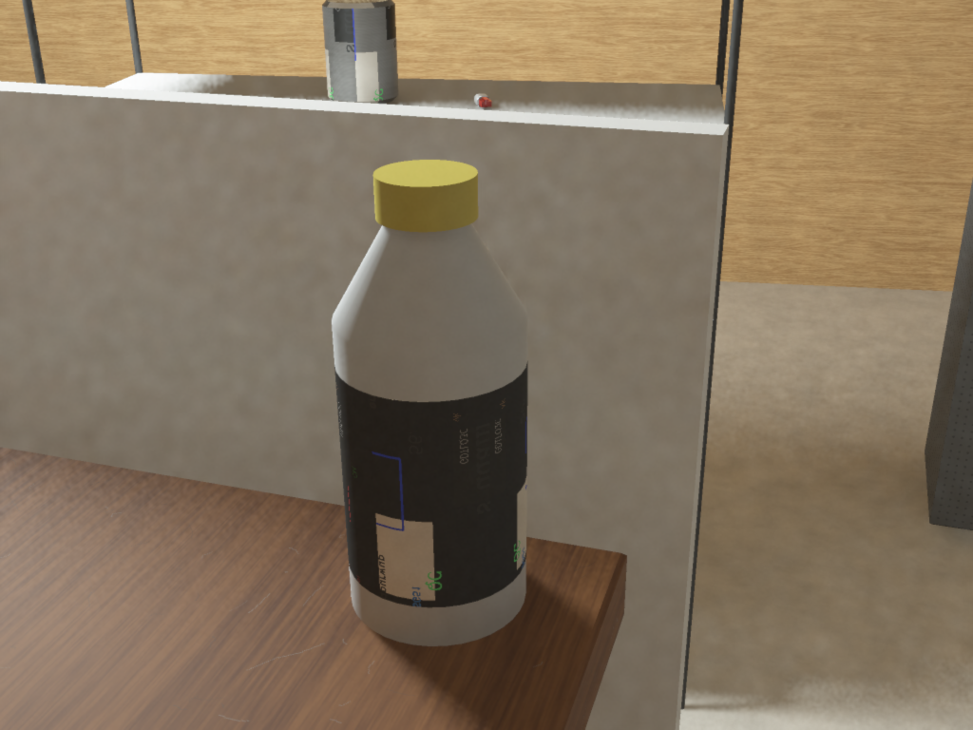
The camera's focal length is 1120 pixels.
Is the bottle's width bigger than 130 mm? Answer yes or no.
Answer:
no
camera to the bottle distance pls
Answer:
Depth: 320 mm.
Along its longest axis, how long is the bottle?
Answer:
I make the bottle about 151 mm.
